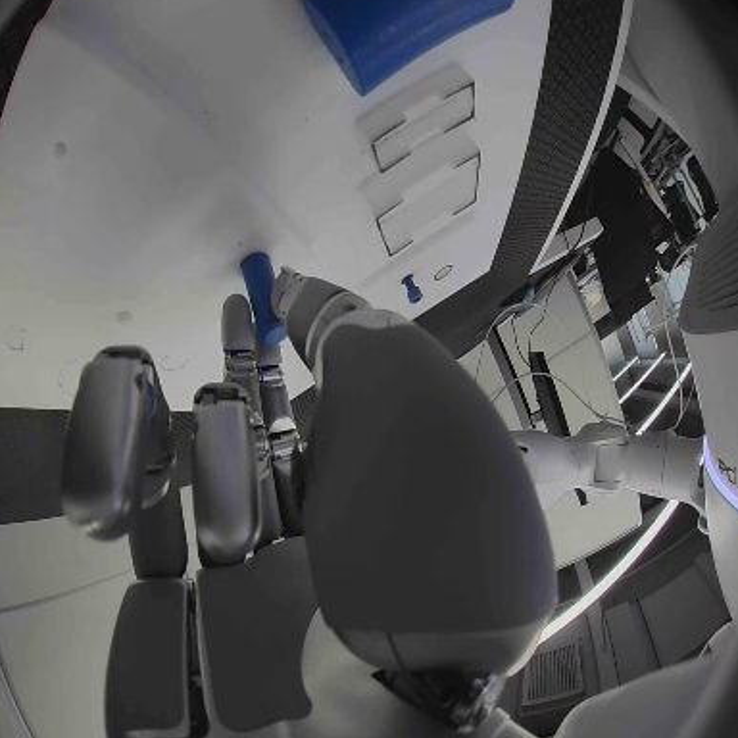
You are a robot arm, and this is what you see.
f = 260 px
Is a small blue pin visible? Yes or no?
yes
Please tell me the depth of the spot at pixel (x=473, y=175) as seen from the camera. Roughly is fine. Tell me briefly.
Maybe 0.14 m.
